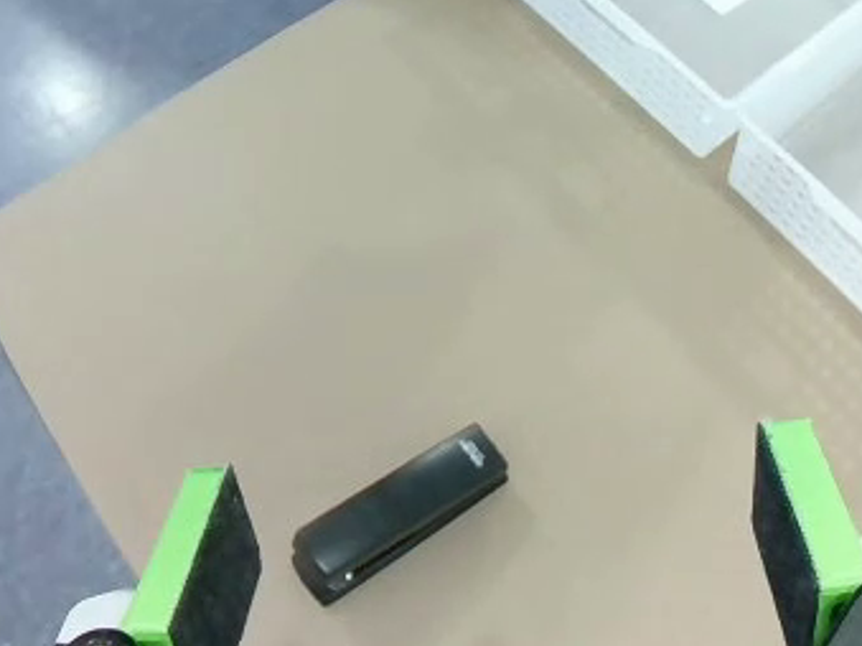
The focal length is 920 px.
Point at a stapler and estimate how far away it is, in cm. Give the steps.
Location: (405, 517)
Edges: (301, 576), (493, 448)
Apparent span = √((493 − 301)² + (576 − 448)²) = 231 px
Actual span ≈ 11.5 cm
Distance from the camera = focal length × actual span / apparent span = 920 × 11.5 / 231 = 45.8 cm
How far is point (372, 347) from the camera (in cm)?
52.4
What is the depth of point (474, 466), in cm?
44.9
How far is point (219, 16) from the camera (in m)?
1.863
